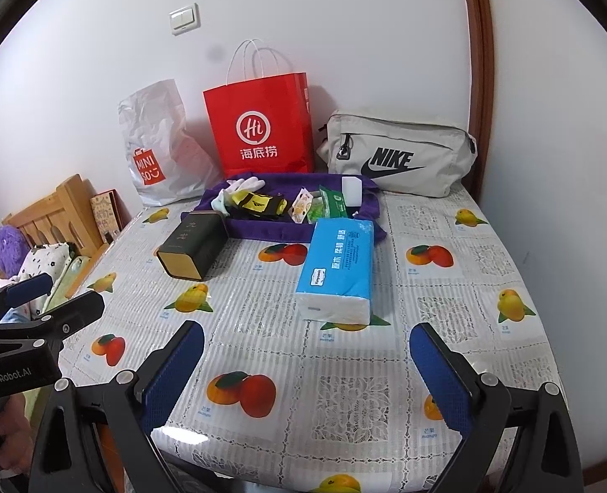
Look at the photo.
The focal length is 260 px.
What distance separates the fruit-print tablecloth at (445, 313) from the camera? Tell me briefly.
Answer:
It's about 30.3 centimeters away.
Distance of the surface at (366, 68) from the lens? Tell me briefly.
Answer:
The camera is 54.5 centimeters from the surface at (366, 68).
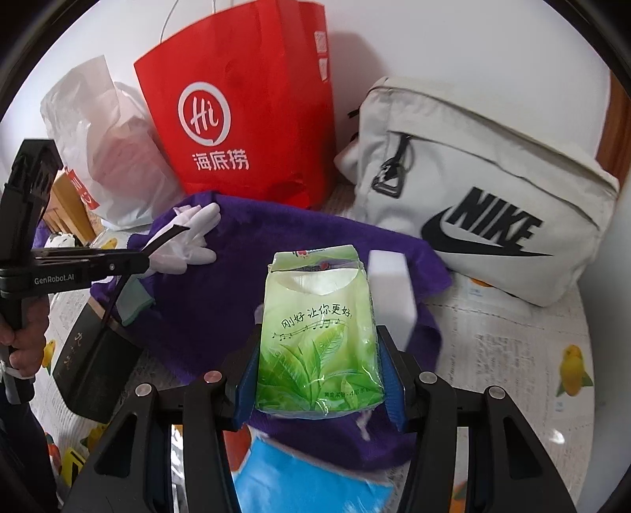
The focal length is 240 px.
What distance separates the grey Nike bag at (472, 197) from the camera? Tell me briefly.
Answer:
It's about 17.9 centimeters away.
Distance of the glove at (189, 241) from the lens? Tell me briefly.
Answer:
The camera is 25.6 centimeters from the glove at (189, 241).
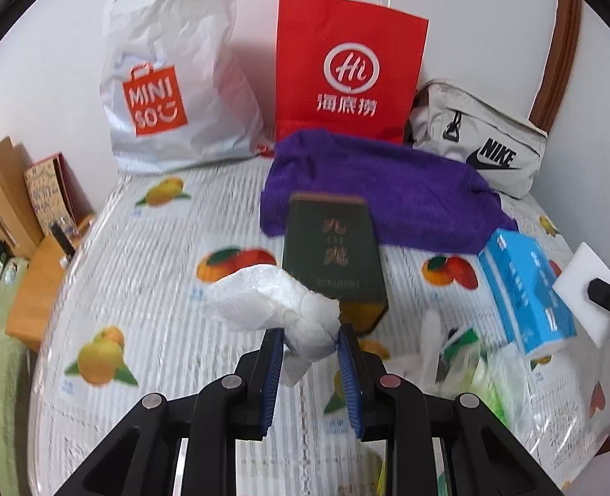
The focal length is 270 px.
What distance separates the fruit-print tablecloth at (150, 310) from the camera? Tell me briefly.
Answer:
It's about 22.3 centimeters away.
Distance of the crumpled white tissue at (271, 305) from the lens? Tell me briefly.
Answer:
The camera is 12.2 centimeters from the crumpled white tissue at (271, 305).
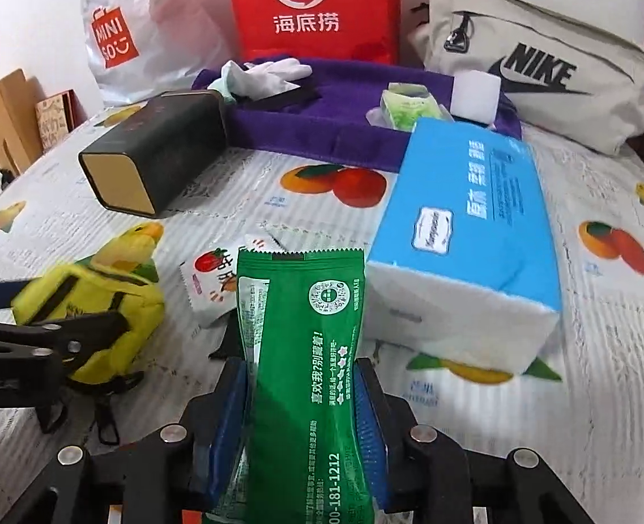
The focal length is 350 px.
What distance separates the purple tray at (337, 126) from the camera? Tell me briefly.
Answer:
It's about 27.4 centimeters away.
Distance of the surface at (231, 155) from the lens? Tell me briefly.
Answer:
The camera is 31.7 centimeters from the surface at (231, 155).
